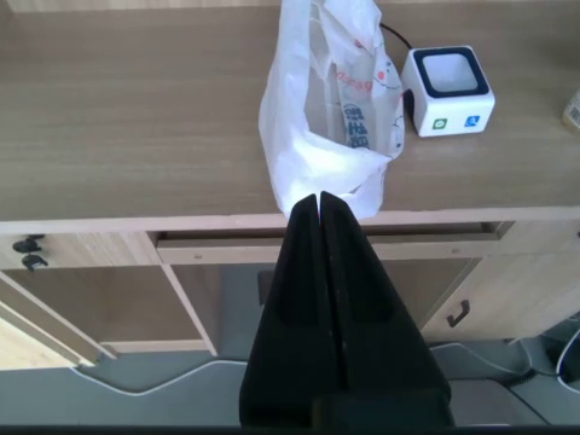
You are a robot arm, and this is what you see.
* **the surface at [526, 314] / the surface at [94, 300] distance:** 39.8 inches
* **the surface at [273, 161] depth (from camera):** 17.0 inches
* **direct distance the surface at [575, 384]–the surface at [273, 161]:** 44.7 inches
* **the surface at [160, 220] distance from viewpoint:** 19.1 inches
